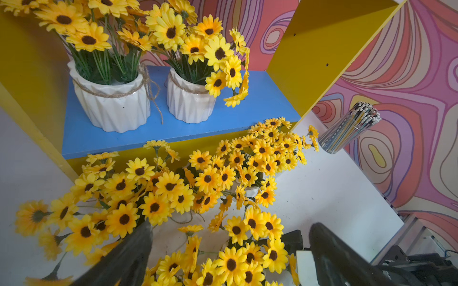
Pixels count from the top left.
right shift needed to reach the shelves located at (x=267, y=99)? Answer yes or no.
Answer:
Yes.
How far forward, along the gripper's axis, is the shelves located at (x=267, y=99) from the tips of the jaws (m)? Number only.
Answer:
0.38
